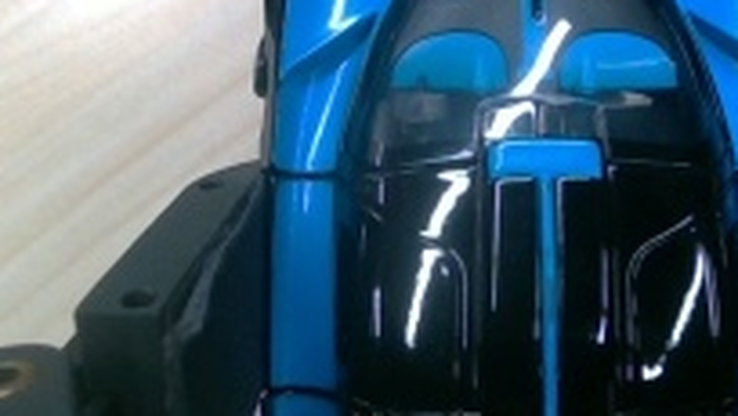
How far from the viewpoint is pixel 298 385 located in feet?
0.27

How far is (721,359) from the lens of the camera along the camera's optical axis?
7.7 centimetres

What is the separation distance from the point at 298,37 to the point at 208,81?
0.493ft

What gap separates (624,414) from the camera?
0.07 meters

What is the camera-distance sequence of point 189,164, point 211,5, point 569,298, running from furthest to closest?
point 211,5 > point 189,164 > point 569,298

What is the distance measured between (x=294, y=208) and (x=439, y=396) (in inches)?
0.97

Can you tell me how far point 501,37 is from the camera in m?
0.08

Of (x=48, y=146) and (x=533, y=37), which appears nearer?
(x=533, y=37)

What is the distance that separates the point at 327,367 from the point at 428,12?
3.9cm

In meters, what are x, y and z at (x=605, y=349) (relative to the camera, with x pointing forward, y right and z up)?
(0.075, 0.023, -0.014)

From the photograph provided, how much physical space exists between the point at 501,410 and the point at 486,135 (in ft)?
0.09

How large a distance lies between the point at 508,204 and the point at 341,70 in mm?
23

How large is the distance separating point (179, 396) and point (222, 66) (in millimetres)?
177

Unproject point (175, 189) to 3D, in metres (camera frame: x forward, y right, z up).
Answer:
(0.215, -0.051, 0.005)

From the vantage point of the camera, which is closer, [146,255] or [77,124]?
[146,255]

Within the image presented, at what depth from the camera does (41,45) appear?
0.24 metres

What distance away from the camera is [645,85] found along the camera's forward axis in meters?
0.08

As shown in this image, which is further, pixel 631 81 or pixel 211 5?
pixel 211 5

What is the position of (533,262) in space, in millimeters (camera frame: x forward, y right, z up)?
(76, 16, -5)

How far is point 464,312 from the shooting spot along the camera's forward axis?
0.256ft

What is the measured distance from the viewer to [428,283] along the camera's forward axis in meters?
0.08

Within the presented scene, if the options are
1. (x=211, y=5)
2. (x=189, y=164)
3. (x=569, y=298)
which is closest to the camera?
(x=569, y=298)

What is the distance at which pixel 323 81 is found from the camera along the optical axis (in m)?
0.09
